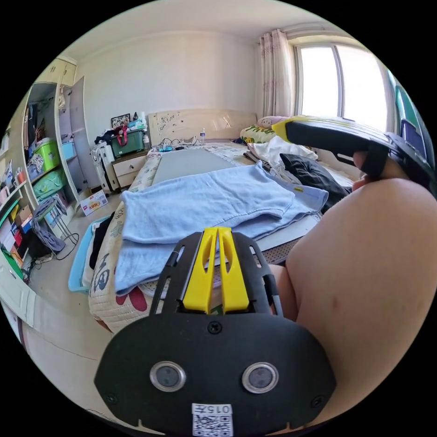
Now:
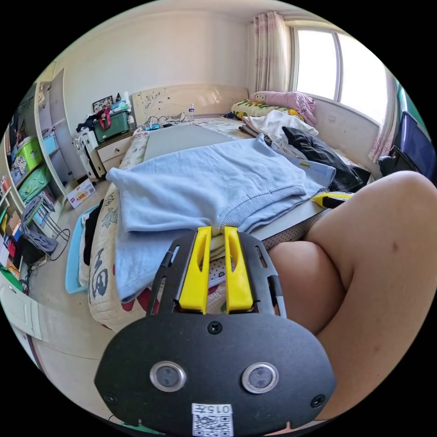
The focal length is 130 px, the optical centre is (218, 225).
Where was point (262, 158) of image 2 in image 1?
[251, 184]
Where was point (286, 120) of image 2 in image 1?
[286, 146]
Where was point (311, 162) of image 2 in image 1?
[304, 187]
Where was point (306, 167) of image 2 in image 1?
[299, 192]
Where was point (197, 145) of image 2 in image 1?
[201, 170]
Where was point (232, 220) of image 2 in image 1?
hidden
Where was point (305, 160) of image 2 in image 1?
[300, 185]
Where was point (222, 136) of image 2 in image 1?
[226, 162]
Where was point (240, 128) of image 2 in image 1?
[244, 155]
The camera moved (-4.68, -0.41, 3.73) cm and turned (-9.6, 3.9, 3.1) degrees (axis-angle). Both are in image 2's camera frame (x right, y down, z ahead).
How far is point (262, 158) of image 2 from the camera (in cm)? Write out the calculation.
Same point in image 1: (251, 184)
Lens distortion: too large to triangulate
Depth: about 34.1 cm
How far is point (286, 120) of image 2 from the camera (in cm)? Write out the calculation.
Same point in image 1: (286, 146)
Lens distortion: too large to triangulate
Depth: about 55.2 cm
